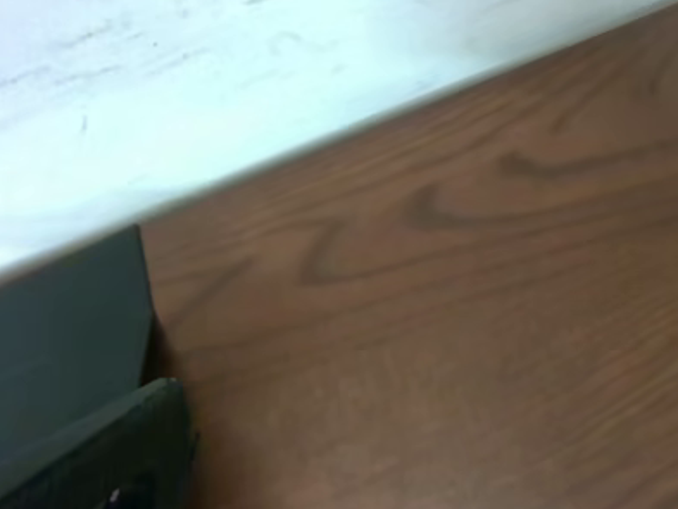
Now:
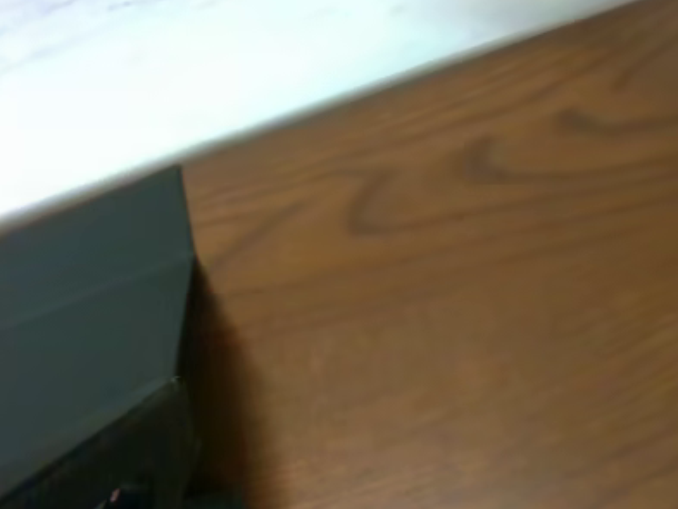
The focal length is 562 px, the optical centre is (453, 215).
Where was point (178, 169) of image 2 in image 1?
[137, 229]
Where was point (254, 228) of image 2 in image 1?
[211, 284]
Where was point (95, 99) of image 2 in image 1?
[49, 167]
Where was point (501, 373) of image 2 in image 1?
[454, 417]
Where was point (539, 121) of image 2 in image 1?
[482, 166]
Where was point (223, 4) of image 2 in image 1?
[167, 73]
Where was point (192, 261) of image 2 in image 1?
[151, 318]
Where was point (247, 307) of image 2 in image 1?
[205, 363]
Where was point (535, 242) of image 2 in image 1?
[483, 285]
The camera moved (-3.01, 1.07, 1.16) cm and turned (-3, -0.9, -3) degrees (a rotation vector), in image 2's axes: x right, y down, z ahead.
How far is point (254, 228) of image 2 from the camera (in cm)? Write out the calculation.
Same point in image 1: (211, 284)
Lens distortion: small
With the camera's turn undone = (211, 284) rotated by (3, 0.9, 3) degrees = (220, 242)
Shift in x = 220 - 254 = -34 px
Pixels from centre = 220 - 453 = -233 px
Depth = (focal length * move right - pixels from centre * move ahead) / shift = (562 * (-3.01) - (-233) * 1.16) / (-34) = (-1691.62 - (-270.28)) / (-34) = -1421.34 / (-34) = 41.8 cm
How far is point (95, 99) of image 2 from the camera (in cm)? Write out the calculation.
Same point in image 1: (49, 167)
Lens distortion: small
With the camera's turn undone = (49, 167) rotated by (3, 0.9, 3) degrees = (63, 117)
Shift in x = 63 - 95 = -32 px
Pixels from centre = 63 - 453 = -390 px
Depth = (focal length * move right - pixels from centre * move ahead) / shift = (562 * (-3.01) - (-390) * 1.16) / (-32) = (-1691.62 - (-452.4)) / (-32) = -1239.22 / (-32) = 38.7 cm
